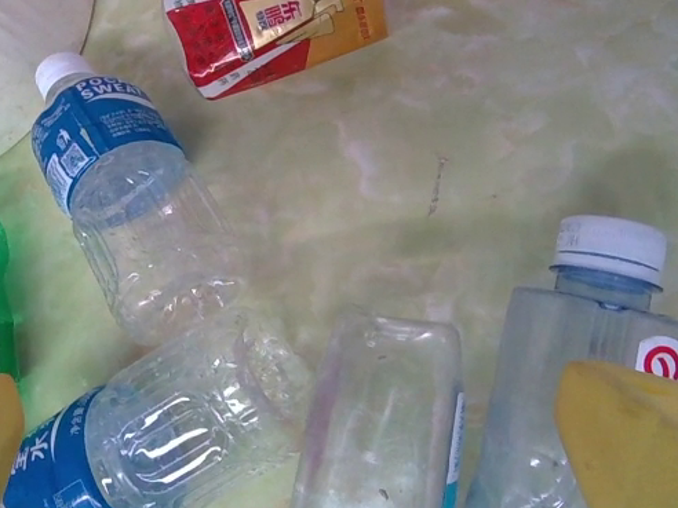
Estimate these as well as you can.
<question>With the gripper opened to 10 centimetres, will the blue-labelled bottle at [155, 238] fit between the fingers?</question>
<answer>Yes.</answer>
